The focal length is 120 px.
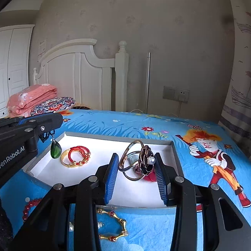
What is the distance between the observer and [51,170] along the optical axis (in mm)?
215

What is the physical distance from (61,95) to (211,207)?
1383 millimetres

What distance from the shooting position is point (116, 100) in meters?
0.87

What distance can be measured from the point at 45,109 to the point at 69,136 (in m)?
0.54

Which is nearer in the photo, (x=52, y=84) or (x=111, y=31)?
(x=111, y=31)

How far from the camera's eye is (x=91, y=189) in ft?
0.21

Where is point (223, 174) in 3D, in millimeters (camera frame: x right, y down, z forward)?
(227, 115, 193)

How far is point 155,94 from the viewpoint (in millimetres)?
798

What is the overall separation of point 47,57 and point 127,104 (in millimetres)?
1217

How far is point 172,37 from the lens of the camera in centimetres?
59.0

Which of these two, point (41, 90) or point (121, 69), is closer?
point (121, 69)

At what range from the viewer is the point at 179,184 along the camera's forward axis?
6.3 cm

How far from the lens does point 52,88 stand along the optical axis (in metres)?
1.08

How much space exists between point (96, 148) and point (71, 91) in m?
0.98

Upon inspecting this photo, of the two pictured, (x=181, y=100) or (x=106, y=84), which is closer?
(x=181, y=100)

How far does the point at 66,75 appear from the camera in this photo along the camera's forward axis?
102.3 cm

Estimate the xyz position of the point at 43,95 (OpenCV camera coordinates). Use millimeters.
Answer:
(-851, -308, 999)
